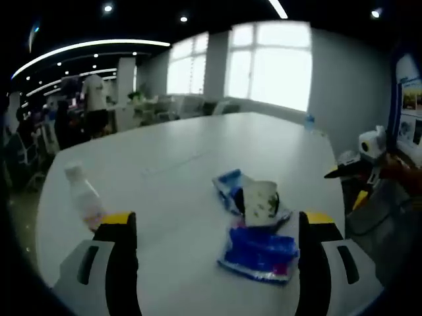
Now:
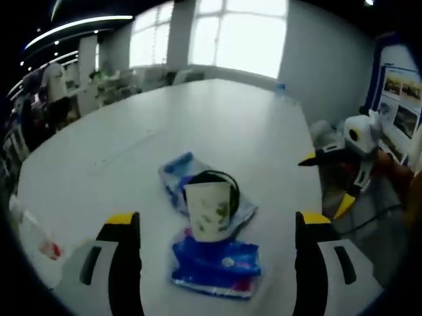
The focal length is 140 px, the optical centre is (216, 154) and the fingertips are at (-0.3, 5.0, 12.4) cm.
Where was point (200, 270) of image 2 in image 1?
[248, 252]
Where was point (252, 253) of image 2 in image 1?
[289, 244]
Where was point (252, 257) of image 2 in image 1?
[289, 246]
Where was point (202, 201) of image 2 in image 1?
[258, 193]
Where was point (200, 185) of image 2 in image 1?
[256, 182]
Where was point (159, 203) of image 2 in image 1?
[213, 204]
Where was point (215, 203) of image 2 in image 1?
[267, 195]
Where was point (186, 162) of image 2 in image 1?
[236, 177]
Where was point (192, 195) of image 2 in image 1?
[250, 189]
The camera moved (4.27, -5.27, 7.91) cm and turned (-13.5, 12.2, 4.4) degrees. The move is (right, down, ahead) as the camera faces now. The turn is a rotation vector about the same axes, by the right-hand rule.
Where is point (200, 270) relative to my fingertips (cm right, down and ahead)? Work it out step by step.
In image 1: (248, 252)
Lens distortion: too large to triangulate
Depth ≈ 14.0 cm
Right of the camera ≈ -2.2 cm
Down from the camera ≈ 15.6 cm
Offset = (right, down, depth) - fingertips = (-2.2, 15.6, 14.0) - (-0.3, 5.0, 12.4) = (-1.9, 10.6, 1.6) cm
If I closed now, would that point be between the fingertips? no
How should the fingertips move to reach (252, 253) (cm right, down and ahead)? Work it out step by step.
In image 1: (289, 244)
Lens distortion: significant, but it mostly cancels in the depth
Corrected for the turn = (289, 244) rotated by (13.5, -12.2, -4.4) degrees = (253, 194)
Disparity in y = 194 - 253 = -59 px
Pixels from centre = 194 - 154 = 40 px
Depth = (focal length * move down - pixels from centre * move ahead) / disparity = (140 * (-5.27) - 40 * 7.91) / (-59) = (-737.8 - 316.4) / (-59) = -1054.2 / (-59) = 17.9 cm
Right of the camera ≈ 5.8 cm
Down from the camera ≈ 16.0 cm
Offset = (right, down, depth) - fingertips = (5.8, 16.0, 17.9) - (-0.3, 5.0, 12.4) = (6.1, 11.0, 5.5) cm
If I closed now, would that point be between the fingertips? no
